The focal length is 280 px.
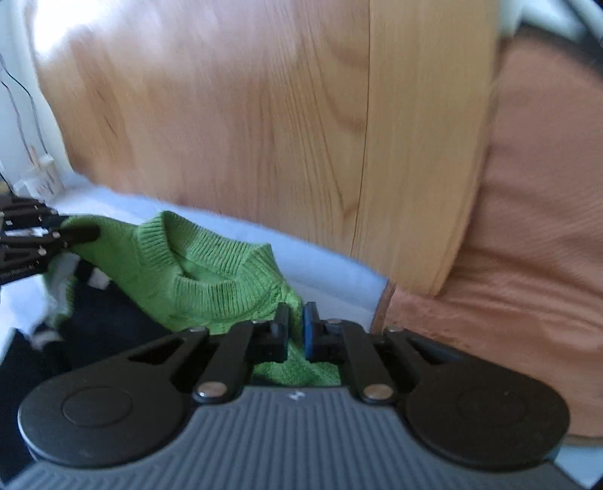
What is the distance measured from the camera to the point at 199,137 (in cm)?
31.7

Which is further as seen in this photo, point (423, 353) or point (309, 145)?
point (309, 145)

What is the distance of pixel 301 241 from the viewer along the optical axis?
324mm

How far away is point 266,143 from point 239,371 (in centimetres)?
25.7

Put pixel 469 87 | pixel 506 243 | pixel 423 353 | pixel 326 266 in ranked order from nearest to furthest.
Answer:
1. pixel 423 353
2. pixel 469 87
3. pixel 506 243
4. pixel 326 266

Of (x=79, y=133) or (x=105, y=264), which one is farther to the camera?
(x=79, y=133)

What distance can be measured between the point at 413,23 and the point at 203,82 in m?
0.222

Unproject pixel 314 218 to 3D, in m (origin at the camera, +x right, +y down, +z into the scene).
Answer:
(0.020, -0.030, 0.312)

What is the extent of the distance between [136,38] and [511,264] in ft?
1.634

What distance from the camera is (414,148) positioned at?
207 mm

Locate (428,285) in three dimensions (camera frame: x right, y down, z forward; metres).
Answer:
(0.129, 0.041, 0.252)

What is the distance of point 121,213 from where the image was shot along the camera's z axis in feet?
1.254

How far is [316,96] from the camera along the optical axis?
22.3 centimetres

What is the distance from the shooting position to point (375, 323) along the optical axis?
0.769ft

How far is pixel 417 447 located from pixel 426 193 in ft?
0.724

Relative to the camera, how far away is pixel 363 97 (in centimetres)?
20.3

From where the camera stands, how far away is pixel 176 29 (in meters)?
0.219

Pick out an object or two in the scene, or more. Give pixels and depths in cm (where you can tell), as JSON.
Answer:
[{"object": "green shoulder", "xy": [281, 290]}, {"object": "brown cushioned chair seat", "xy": [528, 245], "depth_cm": 19.5}, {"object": "white mug", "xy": [42, 177]}]
